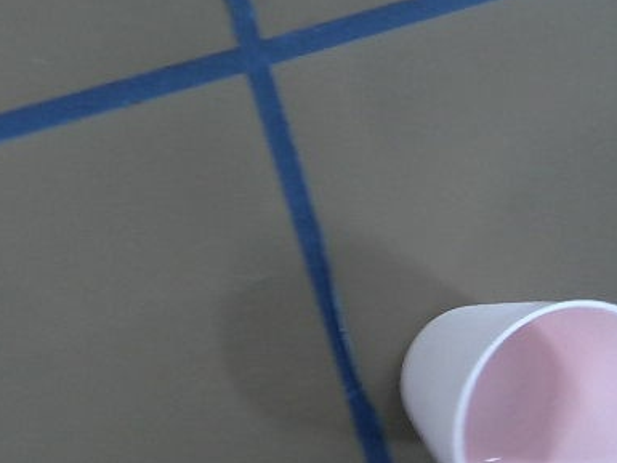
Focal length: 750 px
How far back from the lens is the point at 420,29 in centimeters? 29.9 centimeters
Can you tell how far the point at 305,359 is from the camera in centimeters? 29.0 centimeters
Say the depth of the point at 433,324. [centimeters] 28.6 centimeters
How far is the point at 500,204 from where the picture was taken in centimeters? 30.5 centimeters
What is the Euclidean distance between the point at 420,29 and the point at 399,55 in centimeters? 1.4 centimeters
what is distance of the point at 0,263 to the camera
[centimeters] 27.0 centimeters
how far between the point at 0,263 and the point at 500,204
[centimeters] 19.4 centimeters
